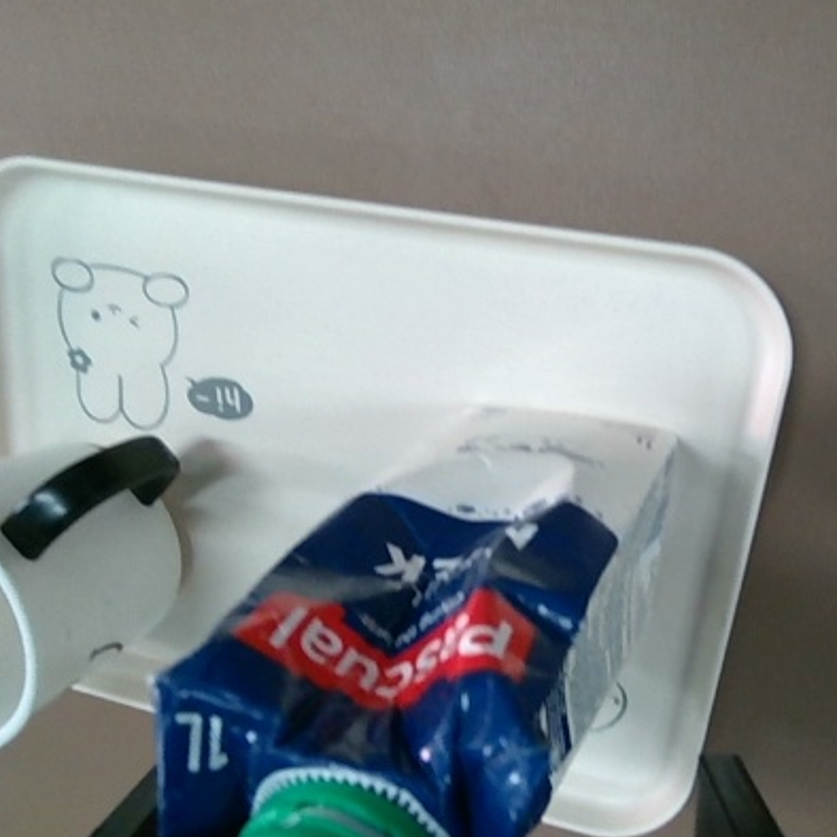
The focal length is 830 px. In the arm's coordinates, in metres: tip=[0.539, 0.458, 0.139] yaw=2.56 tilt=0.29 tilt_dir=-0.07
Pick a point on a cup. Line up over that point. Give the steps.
Cup: at (41, 600)
Where the gripper would land: (580, 545)
Error right in the picture ≈ -0.160 m
Error up in the picture ≈ -0.004 m
Picture right, in the arm's axes = (cos(yaw), sin(yaw)) = (cos(2.56), sin(2.56)) = (-0.836, 0.549)
Picture up, in the arm's axes = (-sin(yaw), cos(yaw)) = (-0.549, -0.836)
Move = error right · picture right + error up · picture up = -0.160 · (-0.836, 0.549) + (-0.004) · (-0.549, -0.836) = (0.136, -0.084) m
Goal = tip + move = (0.539, 0.458) + (0.136, -0.084) = (0.675, 0.374) m
Length of the move = √(0.136² + (-0.084)²) = 0.160 m
Already lined up (within 0.02 m)? 0.160 ≥ 0.02, so no
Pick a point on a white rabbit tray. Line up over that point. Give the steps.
White rabbit tray: at (306, 332)
Where the gripper would land: (580, 545)
Error right in the picture ≈ -0.099 m
Error up in the picture ≈ 0.075 m
Picture right, in the arm's axes = (cos(yaw), sin(yaw)) = (cos(2.56), sin(2.56)) = (-0.836, 0.549)
Picture up, in the arm's axes = (-sin(yaw), cos(yaw)) = (-0.549, -0.836)
Move = error right · picture right + error up · picture up = -0.099 · (-0.836, 0.549) + 0.075 · (-0.549, -0.836) = (0.042, -0.117) m
Goal = tip + move = (0.539, 0.458) + (0.042, -0.117) = (0.581, 0.341) m
Length of the move = √(0.042² + (-0.117)²) = 0.124 m
Already lined up (within 0.02 m)? 0.124 ≥ 0.02, so no
